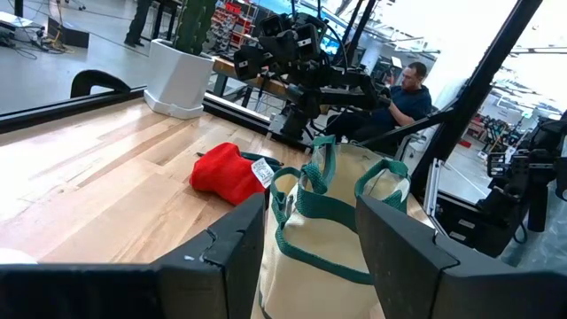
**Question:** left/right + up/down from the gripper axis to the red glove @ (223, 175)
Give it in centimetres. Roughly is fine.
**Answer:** left by 10, down by 10

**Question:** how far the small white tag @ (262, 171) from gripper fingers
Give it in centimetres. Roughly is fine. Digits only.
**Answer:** 28

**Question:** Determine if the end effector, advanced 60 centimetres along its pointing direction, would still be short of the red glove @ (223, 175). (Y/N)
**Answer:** N.

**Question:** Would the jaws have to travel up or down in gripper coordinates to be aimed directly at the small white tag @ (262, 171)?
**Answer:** down

